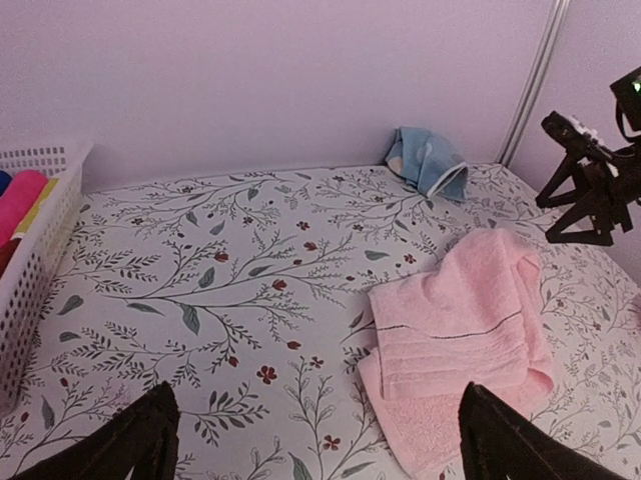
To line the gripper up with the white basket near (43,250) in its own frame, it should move 10.0 inches to the left and 1.2 inches down.
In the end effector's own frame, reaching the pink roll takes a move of 12.9 inches to the left, 0.2 inches up and 8.4 inches forward.
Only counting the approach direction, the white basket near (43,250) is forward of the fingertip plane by 6.0 inches.
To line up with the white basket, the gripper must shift left.
